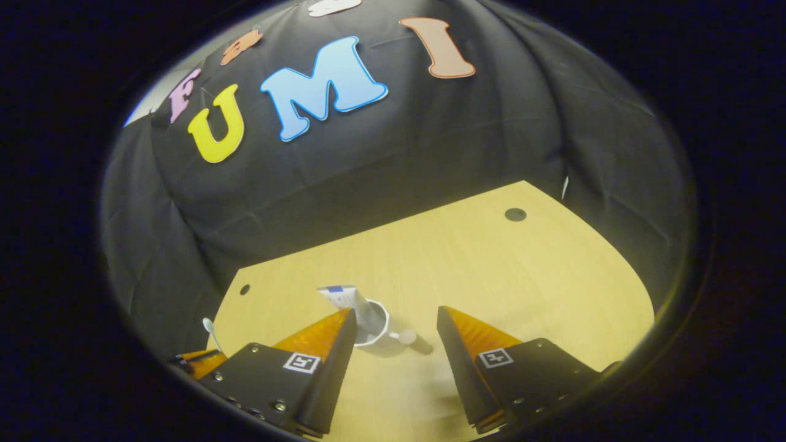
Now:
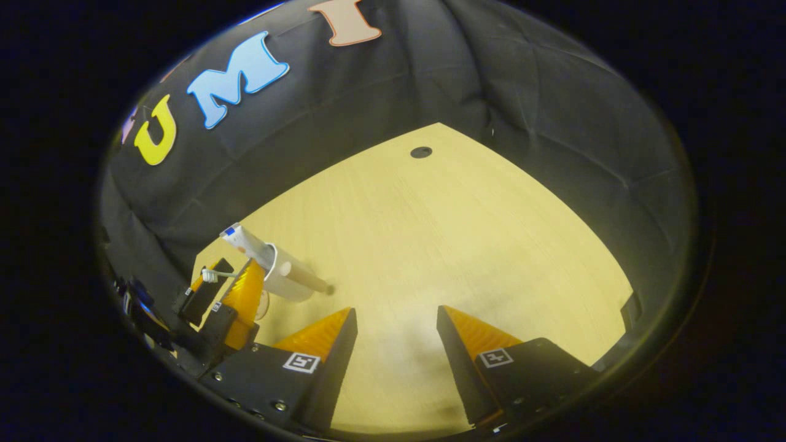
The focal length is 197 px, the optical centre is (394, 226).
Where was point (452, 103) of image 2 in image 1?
[535, 159]
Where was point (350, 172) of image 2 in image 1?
[444, 224]
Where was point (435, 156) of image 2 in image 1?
[530, 221]
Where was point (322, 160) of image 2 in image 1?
[407, 204]
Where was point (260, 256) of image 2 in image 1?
[365, 320]
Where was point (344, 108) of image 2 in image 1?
[439, 152]
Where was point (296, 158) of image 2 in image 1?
[380, 197]
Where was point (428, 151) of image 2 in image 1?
[523, 214]
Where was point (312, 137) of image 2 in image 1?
[402, 178]
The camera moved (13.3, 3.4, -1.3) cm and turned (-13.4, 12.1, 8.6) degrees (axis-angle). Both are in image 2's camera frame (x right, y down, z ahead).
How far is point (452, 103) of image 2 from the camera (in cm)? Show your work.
In image 1: (535, 159)
Lens distortion: too large to triangulate
Depth ≈ 55.1 cm
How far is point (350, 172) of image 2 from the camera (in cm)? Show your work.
In image 1: (444, 224)
Lens distortion: too large to triangulate
Depth ≈ 51.2 cm
